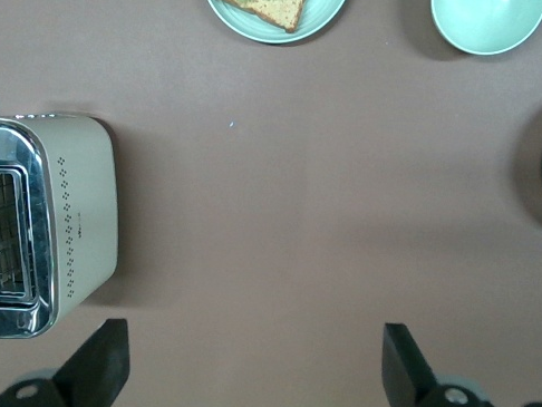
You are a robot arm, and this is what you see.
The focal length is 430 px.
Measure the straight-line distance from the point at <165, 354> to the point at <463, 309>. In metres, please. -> around 0.456 metres
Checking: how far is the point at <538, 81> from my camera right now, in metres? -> around 0.548 metres
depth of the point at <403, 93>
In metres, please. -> around 0.568 metres
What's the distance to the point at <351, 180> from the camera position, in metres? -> around 0.600 metres
